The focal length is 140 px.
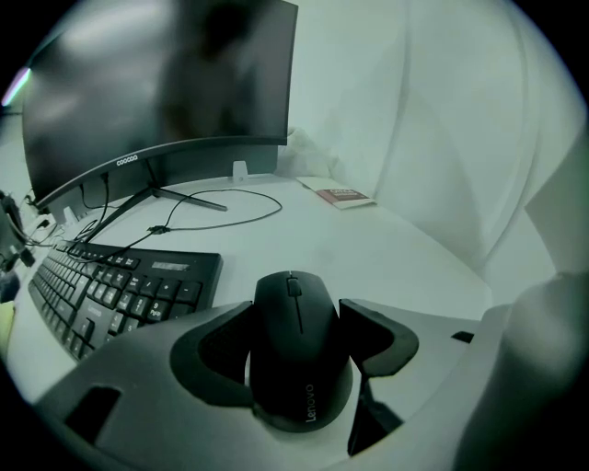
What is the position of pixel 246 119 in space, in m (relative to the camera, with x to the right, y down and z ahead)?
(-0.086, -0.204, 0.194)

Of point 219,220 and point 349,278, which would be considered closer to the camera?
point 349,278

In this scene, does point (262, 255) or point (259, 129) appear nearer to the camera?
point (262, 255)

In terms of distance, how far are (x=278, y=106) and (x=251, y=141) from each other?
0.283 ft

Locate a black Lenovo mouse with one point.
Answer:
(299,354)

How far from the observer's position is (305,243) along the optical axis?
0.18m

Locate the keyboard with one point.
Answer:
[111,290]

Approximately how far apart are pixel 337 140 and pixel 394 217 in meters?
0.33

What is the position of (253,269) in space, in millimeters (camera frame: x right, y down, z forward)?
(-43, 35, 136)

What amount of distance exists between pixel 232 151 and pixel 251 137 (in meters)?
0.11

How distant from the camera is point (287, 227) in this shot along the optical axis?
0.661 feet

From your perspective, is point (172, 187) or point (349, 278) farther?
point (172, 187)

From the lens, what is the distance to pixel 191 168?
0.909 ft

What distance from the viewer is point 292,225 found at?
20.7 cm

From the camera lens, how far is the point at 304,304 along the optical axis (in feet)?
0.32

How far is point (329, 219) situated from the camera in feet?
0.78

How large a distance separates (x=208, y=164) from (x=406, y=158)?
479 millimetres

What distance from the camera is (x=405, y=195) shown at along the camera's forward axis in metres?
0.28

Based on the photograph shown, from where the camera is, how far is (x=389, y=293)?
0.13m
